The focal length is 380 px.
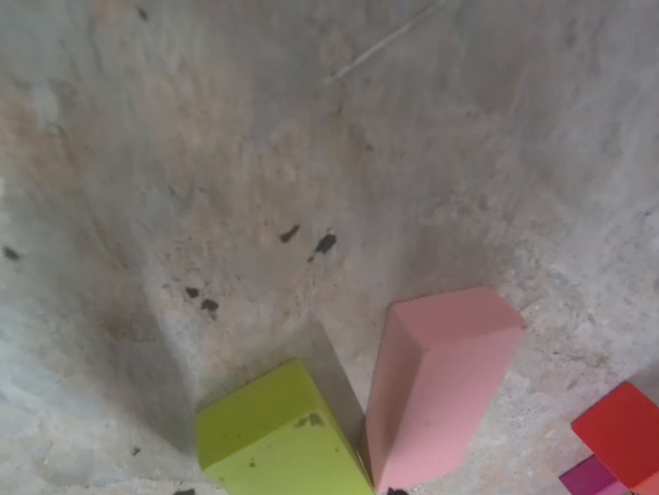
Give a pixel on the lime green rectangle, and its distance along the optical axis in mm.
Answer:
(283, 447), 82 mm

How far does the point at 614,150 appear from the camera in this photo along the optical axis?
0.097 meters

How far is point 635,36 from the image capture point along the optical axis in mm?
83

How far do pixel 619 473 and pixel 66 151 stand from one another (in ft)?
0.694

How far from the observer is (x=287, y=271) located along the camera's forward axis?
78 mm

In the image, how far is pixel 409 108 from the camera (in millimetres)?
72

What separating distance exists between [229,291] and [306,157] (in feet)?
0.094

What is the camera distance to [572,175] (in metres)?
0.096

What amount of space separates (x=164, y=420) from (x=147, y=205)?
2.05 inches

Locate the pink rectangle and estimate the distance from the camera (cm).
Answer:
(431, 400), 9.4 cm

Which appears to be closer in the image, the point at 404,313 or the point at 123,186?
the point at 123,186

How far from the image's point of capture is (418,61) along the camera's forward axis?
68mm

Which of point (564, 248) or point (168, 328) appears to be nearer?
point (168, 328)

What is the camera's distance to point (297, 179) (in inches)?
2.74

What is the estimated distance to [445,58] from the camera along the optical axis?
7.0 centimetres

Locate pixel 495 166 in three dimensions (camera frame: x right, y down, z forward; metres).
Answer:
(0.034, -0.015, 0.086)

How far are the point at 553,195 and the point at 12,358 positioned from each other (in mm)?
119

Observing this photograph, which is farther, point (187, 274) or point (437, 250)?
point (437, 250)

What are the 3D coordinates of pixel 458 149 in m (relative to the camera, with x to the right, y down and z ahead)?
(0.024, -0.017, 0.080)
